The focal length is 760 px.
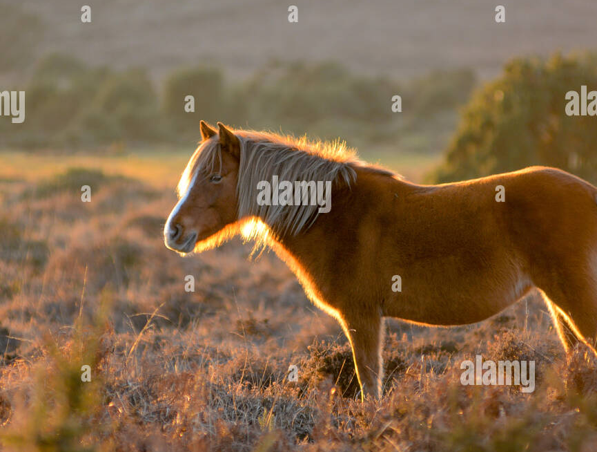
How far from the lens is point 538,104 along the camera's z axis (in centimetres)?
1605

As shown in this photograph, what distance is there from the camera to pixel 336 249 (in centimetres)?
590

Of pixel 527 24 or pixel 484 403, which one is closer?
pixel 484 403

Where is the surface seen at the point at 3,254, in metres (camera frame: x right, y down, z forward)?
(-4.57, 0.44, 11.72)

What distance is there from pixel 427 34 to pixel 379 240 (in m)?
73.9

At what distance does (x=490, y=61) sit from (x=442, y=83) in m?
27.2

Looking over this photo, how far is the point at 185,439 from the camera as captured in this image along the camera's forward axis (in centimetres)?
525

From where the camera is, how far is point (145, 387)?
605 centimetres

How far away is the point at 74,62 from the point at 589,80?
135 feet

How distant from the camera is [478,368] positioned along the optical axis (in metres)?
6.11

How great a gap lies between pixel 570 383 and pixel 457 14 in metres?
78.0

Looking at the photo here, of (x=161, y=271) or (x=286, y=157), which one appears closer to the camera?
(x=286, y=157)

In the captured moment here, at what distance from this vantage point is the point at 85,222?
1459 centimetres

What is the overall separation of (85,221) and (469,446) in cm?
1186

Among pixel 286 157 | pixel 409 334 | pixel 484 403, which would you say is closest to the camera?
pixel 484 403

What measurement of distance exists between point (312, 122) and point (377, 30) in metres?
44.4

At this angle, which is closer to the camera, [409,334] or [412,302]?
[412,302]

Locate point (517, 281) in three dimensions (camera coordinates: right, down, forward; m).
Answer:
(1.61, 0.41, 5.57)

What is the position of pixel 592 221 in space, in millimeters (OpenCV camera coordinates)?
(2119, -32, 5481)

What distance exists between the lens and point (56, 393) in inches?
167

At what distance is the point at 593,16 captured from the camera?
7225 centimetres

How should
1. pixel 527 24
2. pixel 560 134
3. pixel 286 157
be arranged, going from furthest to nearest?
pixel 527 24
pixel 560 134
pixel 286 157

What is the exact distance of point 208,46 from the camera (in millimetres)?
76401
